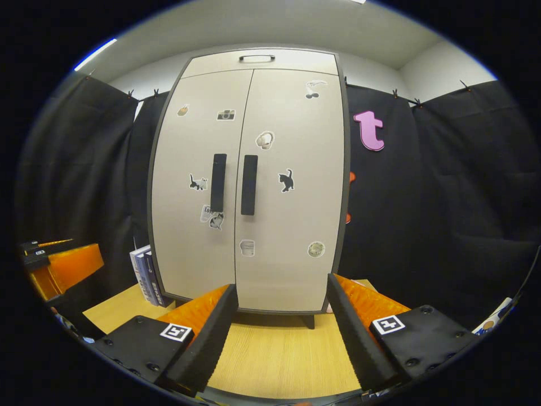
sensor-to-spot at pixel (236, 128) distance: 407 millimeters.
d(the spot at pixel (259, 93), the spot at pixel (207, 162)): 249 millimeters.
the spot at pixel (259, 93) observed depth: 396 millimeters.
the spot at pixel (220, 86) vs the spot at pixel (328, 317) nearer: The spot at pixel (220, 86).
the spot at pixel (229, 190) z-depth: 422 millimeters.
